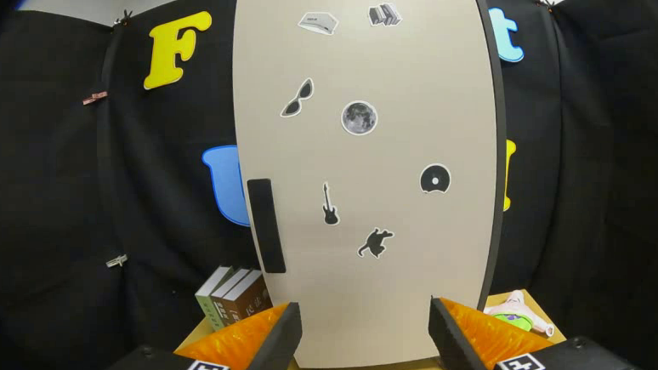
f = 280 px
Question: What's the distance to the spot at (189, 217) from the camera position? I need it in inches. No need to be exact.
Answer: about 33 inches

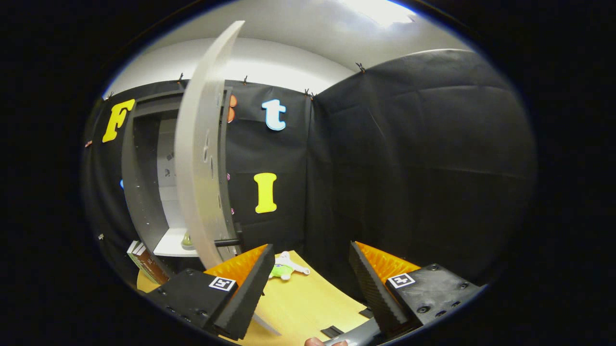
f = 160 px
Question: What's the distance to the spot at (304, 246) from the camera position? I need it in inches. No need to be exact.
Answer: about 54 inches

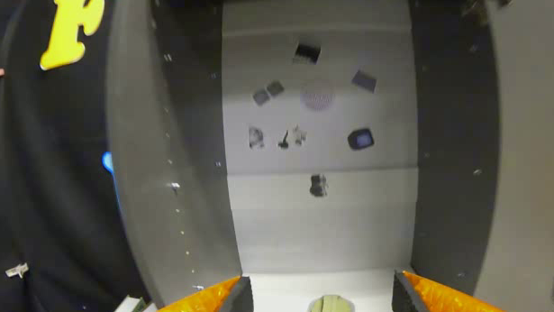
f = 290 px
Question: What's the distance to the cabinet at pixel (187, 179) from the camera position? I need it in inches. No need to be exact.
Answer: about 15 inches

